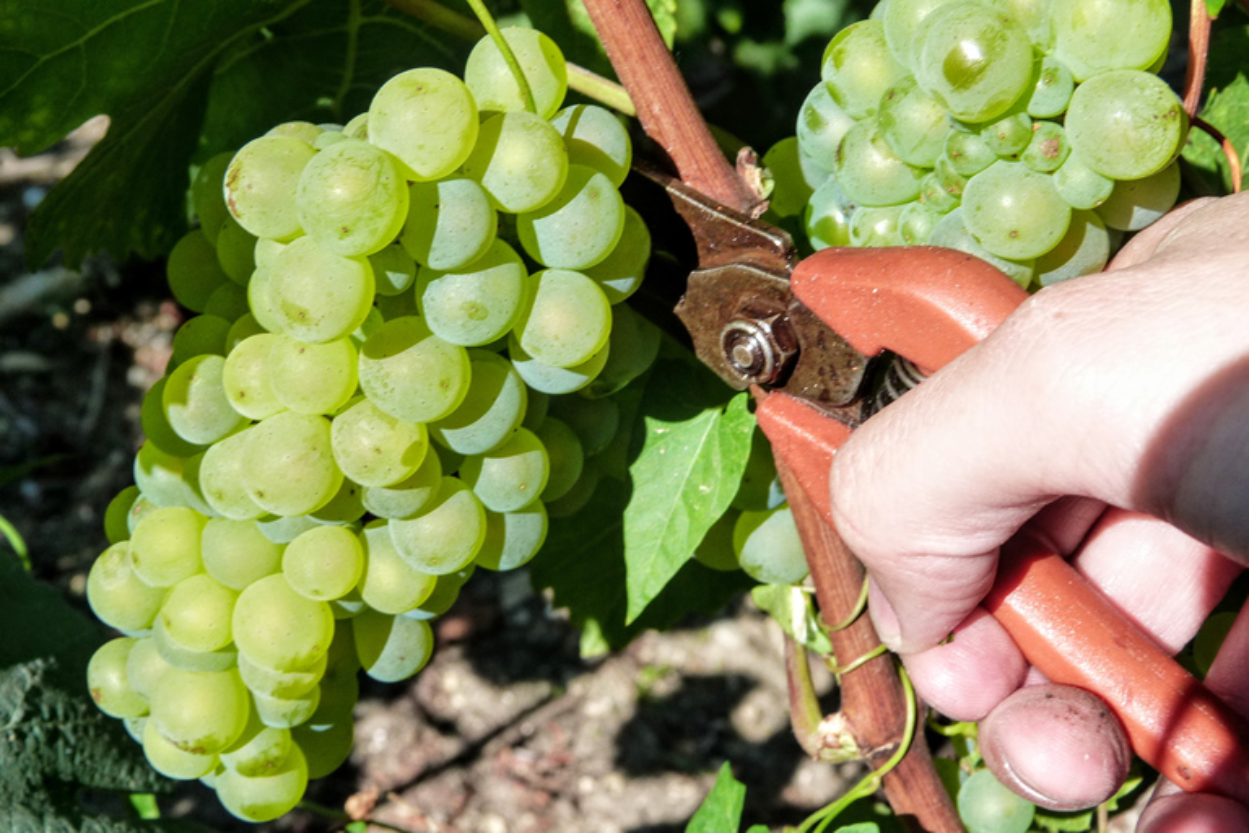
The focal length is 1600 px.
* **the shear pivot bolt measured width:** 1 cm
* **gripper opening for the bunch of green grapes near column 361, row 407:** 6 cm
* **the bunch of green grapes near column 361, row 407 end-to-end length:** 12 cm
